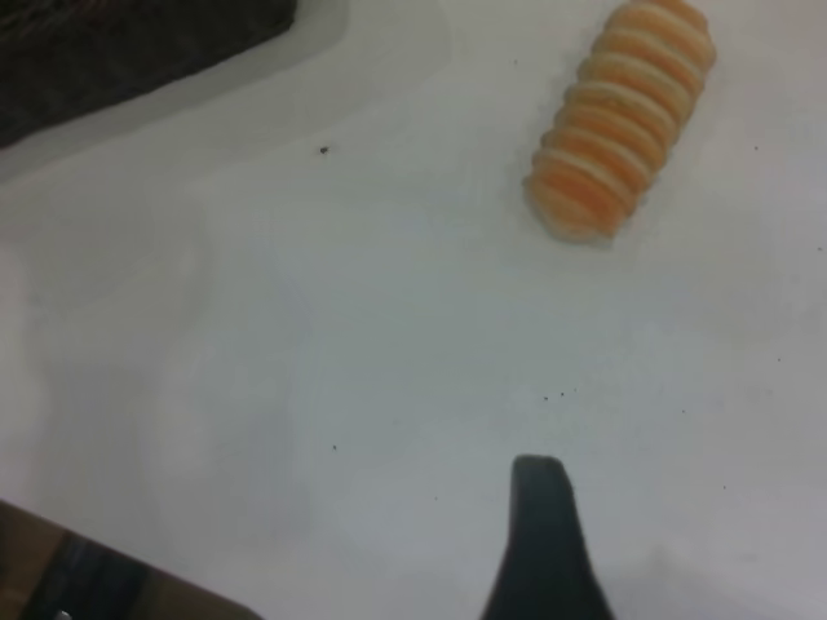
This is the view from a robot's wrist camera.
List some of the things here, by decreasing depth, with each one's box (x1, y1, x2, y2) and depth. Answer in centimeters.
- dark brown basket: [0, 0, 296, 146]; 42.5 cm
- orange ridged pastry: [527, 0, 716, 240]; 41.2 cm

